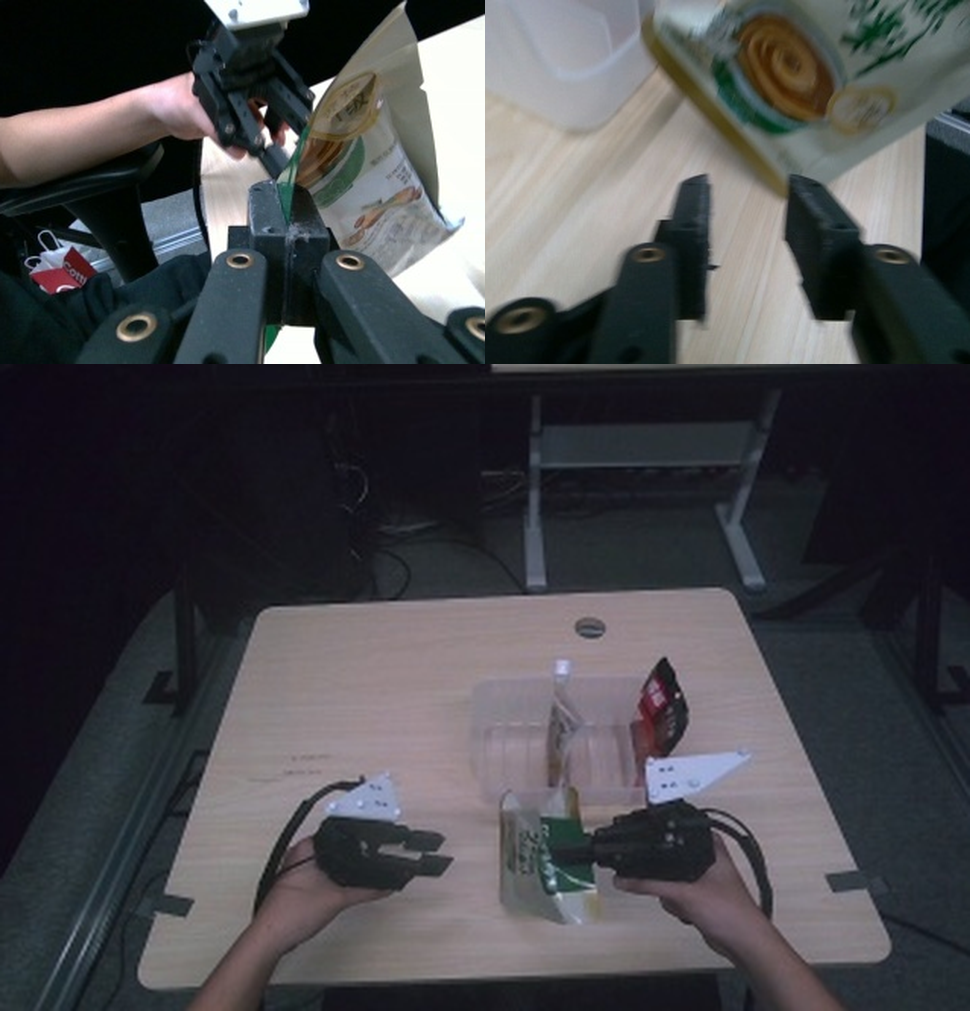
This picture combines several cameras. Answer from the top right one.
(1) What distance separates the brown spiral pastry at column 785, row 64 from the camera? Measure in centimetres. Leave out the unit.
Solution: 14.9
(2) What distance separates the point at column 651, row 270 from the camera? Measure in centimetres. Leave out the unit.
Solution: 6.5
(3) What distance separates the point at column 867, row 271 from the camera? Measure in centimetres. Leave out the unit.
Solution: 6.8
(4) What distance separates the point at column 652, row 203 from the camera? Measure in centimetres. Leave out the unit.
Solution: 18.0
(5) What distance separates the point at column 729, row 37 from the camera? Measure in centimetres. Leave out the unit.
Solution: 14.8
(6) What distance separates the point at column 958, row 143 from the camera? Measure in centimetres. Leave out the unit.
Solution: 121.7
